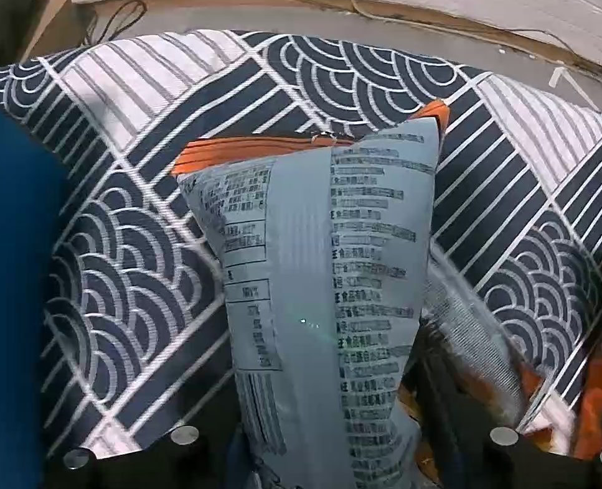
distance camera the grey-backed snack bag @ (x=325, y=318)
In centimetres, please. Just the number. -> 7.8
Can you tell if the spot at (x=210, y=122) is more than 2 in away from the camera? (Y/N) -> Y.
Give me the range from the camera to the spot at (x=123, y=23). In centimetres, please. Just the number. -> 60.2
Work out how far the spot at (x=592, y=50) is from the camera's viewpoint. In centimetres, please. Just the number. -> 58.5
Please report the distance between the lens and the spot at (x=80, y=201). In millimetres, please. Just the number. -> 144
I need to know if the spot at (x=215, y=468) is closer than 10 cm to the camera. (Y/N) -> Y.
